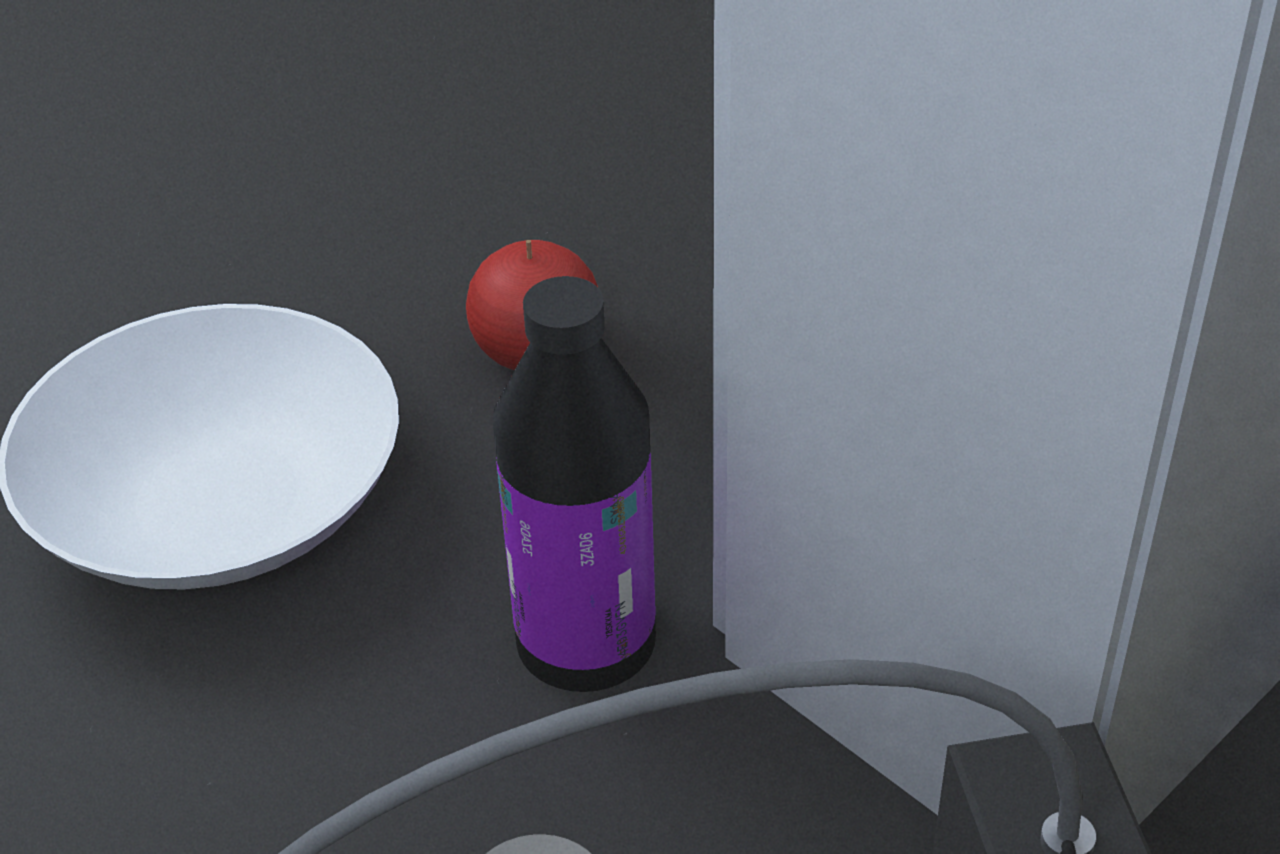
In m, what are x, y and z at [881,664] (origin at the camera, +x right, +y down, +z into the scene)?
(0.068, 0.066, 0.536)

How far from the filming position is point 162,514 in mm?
899

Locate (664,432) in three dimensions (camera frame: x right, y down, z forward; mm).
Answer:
(12, 3, 937)

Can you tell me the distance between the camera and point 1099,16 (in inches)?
19.89

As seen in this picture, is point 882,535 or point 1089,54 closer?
point 1089,54

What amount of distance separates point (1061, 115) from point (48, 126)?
77.4 cm

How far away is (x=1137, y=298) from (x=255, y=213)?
0.642 m

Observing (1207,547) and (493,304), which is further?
(493,304)

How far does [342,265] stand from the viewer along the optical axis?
1.038 metres

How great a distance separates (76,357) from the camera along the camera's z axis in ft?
3.015

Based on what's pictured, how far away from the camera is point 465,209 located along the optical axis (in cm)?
107.2

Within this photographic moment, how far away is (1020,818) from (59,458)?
0.502 meters

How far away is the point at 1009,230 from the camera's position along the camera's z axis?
571 mm

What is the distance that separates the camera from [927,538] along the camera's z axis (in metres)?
0.680

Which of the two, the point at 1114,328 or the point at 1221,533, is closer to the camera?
the point at 1114,328

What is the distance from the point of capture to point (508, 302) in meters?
0.929

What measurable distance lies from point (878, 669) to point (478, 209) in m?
0.590
